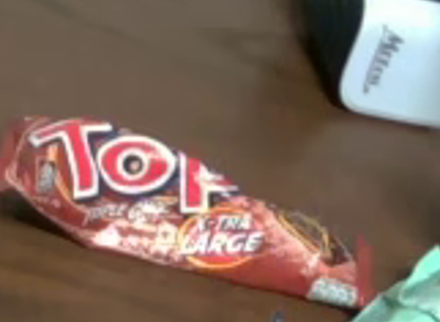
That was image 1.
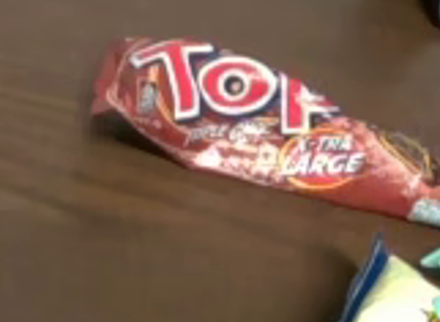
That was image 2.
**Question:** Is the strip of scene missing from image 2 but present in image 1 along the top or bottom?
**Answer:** top

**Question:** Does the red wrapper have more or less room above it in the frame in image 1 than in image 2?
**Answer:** more

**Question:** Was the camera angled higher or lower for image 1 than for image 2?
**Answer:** higher

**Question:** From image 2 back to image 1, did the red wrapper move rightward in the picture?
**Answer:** no

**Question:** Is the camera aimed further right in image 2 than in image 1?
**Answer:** no

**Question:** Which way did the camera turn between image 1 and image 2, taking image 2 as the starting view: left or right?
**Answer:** right

